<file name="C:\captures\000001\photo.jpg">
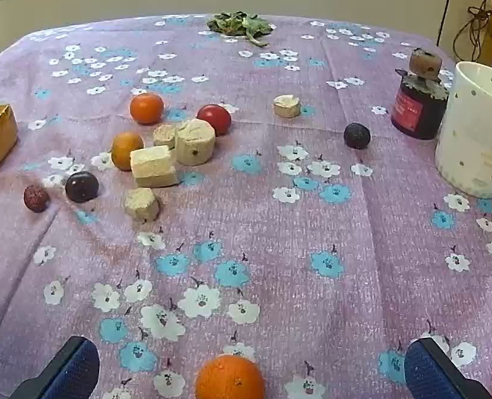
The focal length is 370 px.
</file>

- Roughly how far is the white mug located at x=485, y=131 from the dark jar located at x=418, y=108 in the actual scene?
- My estimate is 10.0 centimetres.
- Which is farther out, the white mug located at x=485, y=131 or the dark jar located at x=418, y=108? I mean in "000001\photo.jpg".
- The dark jar is the more distant one.
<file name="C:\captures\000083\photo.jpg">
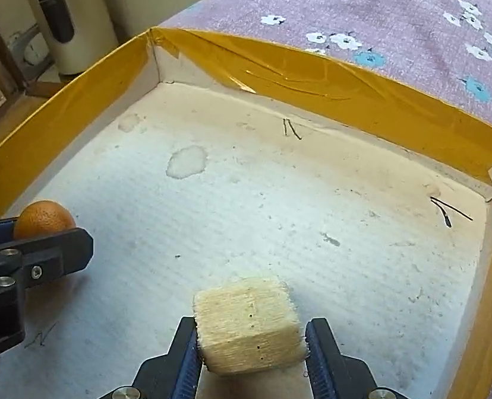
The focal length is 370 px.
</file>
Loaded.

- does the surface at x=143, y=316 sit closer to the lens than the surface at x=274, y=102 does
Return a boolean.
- true
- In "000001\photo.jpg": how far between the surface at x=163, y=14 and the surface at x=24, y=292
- About 129.9 centimetres apart.
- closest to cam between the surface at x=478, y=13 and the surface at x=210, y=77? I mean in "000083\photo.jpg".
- Pretty sure it's the surface at x=210, y=77.
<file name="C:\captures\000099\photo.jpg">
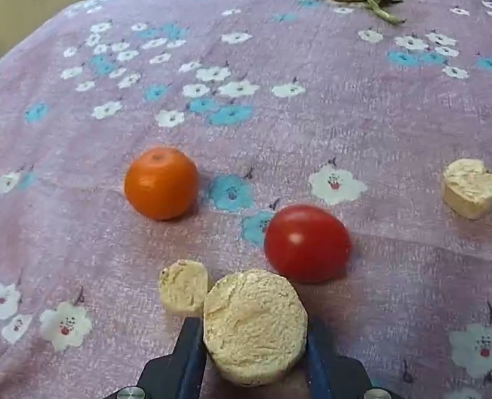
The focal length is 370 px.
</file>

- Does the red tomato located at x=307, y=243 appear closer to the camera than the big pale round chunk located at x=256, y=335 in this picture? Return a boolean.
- false
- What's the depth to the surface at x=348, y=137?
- Depth: 19.3 centimetres.
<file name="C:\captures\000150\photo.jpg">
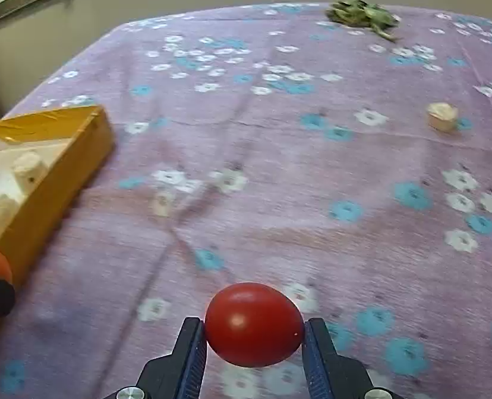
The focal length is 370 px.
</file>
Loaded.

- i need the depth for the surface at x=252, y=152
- Maybe 28.8 centimetres.
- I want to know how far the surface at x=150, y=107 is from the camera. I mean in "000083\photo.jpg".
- Around 22.5 centimetres.
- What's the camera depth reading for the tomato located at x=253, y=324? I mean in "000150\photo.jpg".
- I'd estimate 10.5 centimetres.
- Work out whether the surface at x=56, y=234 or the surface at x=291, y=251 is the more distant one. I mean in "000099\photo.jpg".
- The surface at x=56, y=234 sits farther back.
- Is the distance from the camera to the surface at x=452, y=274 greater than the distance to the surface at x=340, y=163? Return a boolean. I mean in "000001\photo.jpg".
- false
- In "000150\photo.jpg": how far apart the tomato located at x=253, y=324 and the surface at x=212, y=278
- 10.5 centimetres
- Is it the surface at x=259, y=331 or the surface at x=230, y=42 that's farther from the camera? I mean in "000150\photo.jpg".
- The surface at x=230, y=42 is the more distant one.
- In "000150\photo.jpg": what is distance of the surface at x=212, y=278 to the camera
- I'd estimate 20.7 centimetres.
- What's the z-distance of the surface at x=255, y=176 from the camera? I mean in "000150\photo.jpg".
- It's roughly 26.6 centimetres from the lens.
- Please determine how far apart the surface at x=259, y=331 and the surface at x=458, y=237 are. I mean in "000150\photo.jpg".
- Somewhere around 16.2 centimetres.
